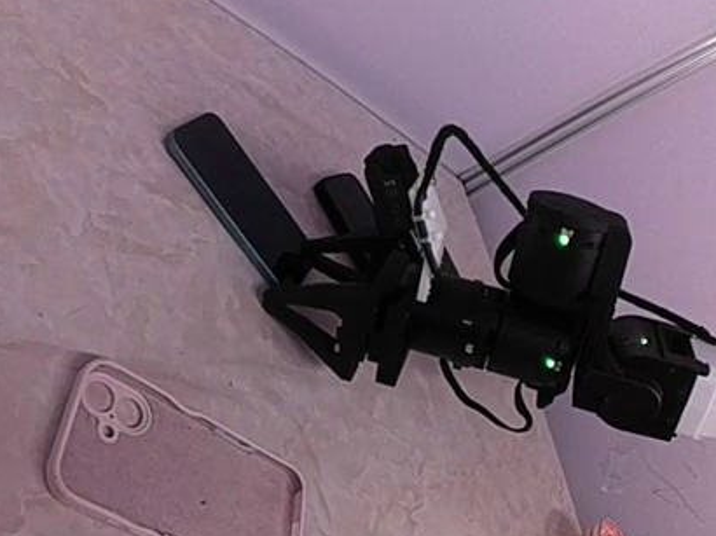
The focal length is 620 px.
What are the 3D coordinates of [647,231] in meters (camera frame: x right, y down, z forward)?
(0.424, -0.060, 0.841)

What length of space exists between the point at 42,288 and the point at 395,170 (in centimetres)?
20.9

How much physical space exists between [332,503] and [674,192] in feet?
2.341

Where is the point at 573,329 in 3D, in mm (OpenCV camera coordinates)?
(139, 38, 380)

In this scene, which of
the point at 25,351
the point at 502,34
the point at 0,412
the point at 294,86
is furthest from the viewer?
the point at 502,34

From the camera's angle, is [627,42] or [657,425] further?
[627,42]

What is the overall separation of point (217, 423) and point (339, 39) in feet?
1.729

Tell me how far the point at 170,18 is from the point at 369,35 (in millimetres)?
290

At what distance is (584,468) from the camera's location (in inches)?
31.34

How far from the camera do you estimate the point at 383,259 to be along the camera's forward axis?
1.380 feet

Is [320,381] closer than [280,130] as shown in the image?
Yes

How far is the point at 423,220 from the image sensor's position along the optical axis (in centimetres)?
36.6

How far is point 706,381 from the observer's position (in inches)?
13.68

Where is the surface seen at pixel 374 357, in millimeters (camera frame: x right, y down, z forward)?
(11, 57, 395)

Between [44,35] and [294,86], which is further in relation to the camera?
[294,86]

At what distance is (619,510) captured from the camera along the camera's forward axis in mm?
753

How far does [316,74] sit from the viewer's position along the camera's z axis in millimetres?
754

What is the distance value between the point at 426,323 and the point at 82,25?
0.325 meters

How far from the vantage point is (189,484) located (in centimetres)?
29.5

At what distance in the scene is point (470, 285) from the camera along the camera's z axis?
400mm

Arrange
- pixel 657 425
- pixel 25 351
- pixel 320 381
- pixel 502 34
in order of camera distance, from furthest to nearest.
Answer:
pixel 502 34 → pixel 320 381 → pixel 657 425 → pixel 25 351

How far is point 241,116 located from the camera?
20.37 inches

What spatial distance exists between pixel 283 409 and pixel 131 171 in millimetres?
181
